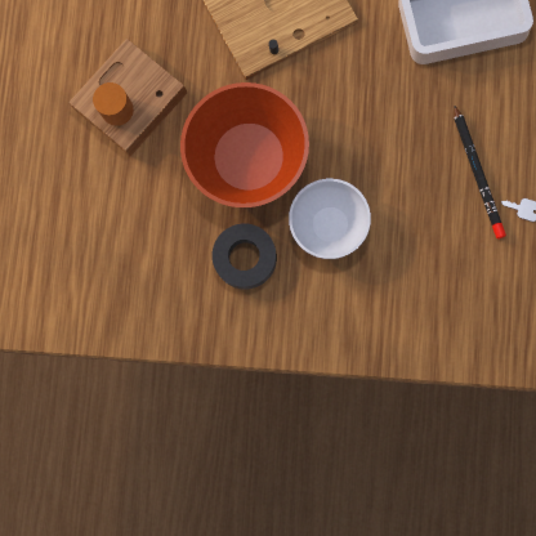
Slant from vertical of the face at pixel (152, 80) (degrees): 90°
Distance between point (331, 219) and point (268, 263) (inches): 3.2 inches
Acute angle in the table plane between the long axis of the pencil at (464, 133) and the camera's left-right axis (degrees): 73°
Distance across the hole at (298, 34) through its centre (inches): 0.5 inches
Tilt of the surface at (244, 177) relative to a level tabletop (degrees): 0°
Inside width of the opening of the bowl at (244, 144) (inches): 4.7 inches
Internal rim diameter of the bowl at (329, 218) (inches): 3.0 inches
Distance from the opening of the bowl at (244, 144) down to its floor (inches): 1.9 inches
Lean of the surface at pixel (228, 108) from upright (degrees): 28°
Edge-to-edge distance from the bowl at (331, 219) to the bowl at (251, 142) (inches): 0.5 inches
